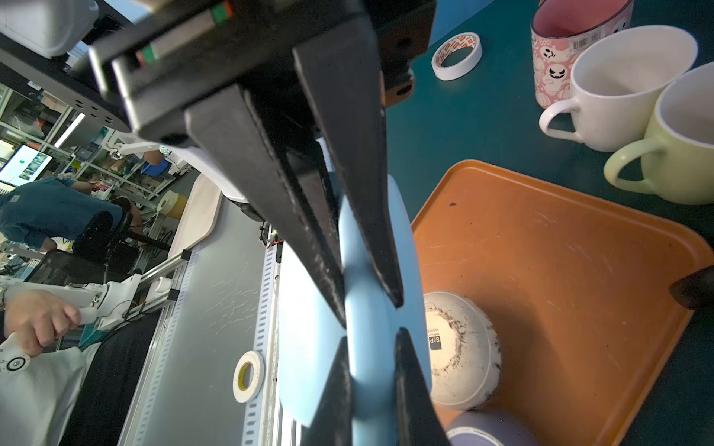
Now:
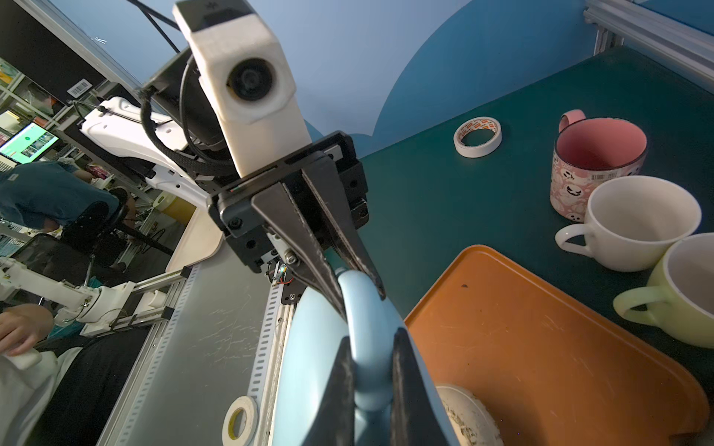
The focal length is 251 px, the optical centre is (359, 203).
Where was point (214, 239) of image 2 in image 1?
[208, 219]
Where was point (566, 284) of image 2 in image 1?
[557, 178]
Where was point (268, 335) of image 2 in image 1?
[267, 294]
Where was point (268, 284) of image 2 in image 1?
[263, 247]
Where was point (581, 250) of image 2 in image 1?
[570, 136]
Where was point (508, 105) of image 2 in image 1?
[486, 16]
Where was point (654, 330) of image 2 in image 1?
[652, 198]
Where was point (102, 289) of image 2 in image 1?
[109, 284]
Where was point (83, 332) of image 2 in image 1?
[100, 327]
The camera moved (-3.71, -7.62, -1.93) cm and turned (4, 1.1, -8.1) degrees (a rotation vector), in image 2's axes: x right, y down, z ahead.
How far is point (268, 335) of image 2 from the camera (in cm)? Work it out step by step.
Same point in image 1: (267, 294)
Lens distortion: small, but non-square pixels can throw off triangulation
Depth: about 52.9 cm
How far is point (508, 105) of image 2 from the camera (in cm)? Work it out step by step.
Same point in image 1: (486, 16)
Lens distortion: small, but non-square pixels can throw off triangulation
Depth: about 57.2 cm
